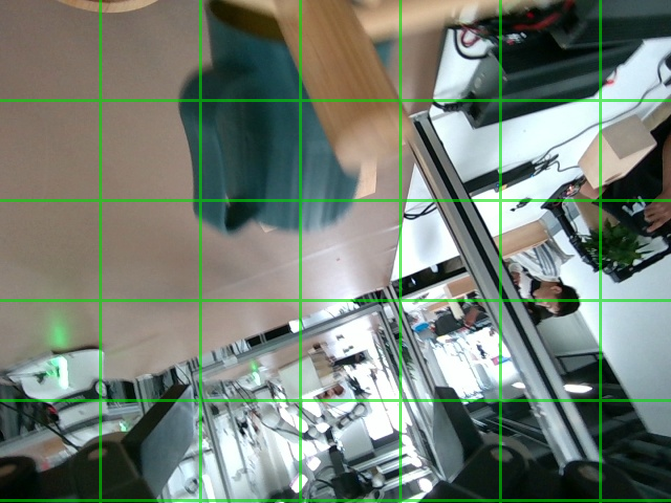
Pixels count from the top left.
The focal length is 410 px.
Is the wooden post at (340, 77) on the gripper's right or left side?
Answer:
right
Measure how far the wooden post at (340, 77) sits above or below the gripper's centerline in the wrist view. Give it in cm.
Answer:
up by 11.7 cm
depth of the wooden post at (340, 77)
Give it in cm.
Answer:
around 11.6 cm
